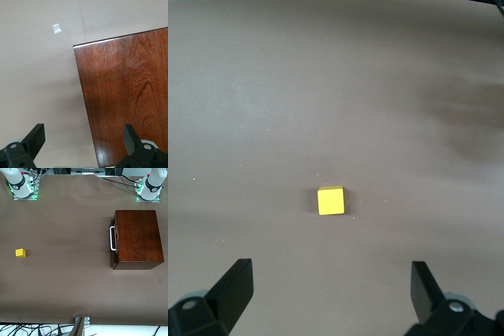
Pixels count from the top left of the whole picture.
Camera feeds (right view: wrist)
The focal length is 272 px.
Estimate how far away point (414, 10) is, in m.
0.552
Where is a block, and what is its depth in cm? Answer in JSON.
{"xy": [330, 200], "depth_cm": 53.2}
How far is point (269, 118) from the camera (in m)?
0.566
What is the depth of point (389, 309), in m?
0.599
